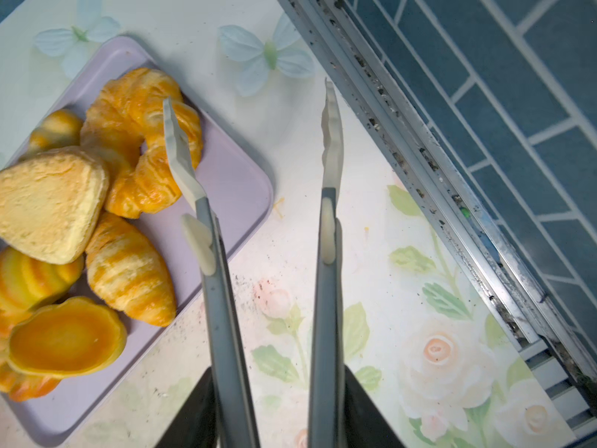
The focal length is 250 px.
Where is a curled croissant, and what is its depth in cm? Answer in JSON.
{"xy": [124, 115], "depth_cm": 25.7}
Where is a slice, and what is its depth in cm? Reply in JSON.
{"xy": [40, 202], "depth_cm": 22.8}
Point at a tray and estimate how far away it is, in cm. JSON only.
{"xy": [236, 184], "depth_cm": 27.2}
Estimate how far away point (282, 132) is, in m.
0.270
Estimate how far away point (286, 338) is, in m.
0.261
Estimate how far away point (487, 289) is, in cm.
24.7
